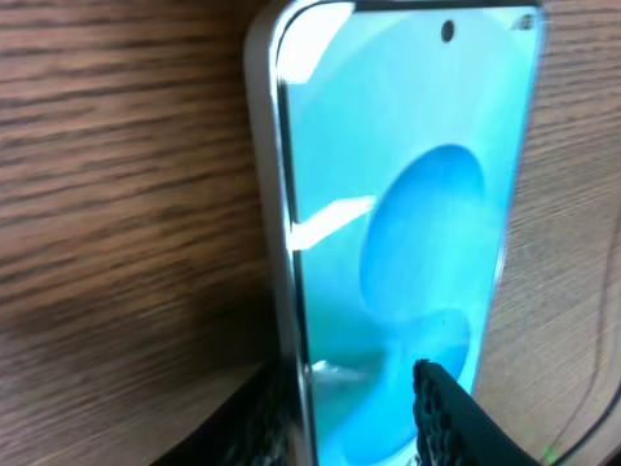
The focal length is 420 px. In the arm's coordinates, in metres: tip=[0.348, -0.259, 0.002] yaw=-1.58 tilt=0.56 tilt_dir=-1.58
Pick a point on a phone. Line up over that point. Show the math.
Phone: pixel (391, 82)
Going straight down, the gripper lands at: (348, 375)
Offset right in the picture ≈ 0.008 m
Offset up in the picture ≈ 0.064 m
Picture right, in the arm's axes = (cos(yaw), sin(yaw)) = (cos(-1.58), sin(-1.58)) = (-0.009, -1.000)
Picture up, in the arm's axes = (-sin(yaw), cos(yaw)) = (1.000, -0.009)
Move = offset right · picture right + offset up · picture up = 0.008 · (-0.009, -1.000) + 0.064 · (1.000, -0.009) = (0.064, -0.009) m
New position = tip + move = (0.348, -0.259) + (0.064, -0.009) = (0.412, -0.268) m
Distance to move = √(0.064² + (-0.009)²) = 0.065 m
Lined up before moving (within 0.02 m)? 0.065 ≥ 0.02, so no
